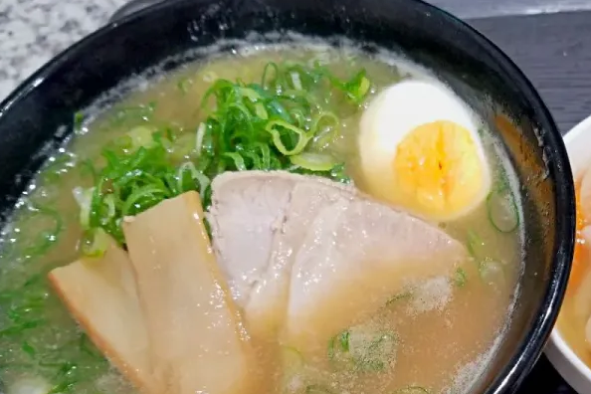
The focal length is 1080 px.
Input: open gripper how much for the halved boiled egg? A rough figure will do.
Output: Approximately 0.04 meters.
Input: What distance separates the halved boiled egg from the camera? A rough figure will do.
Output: Approximately 0.36 meters.
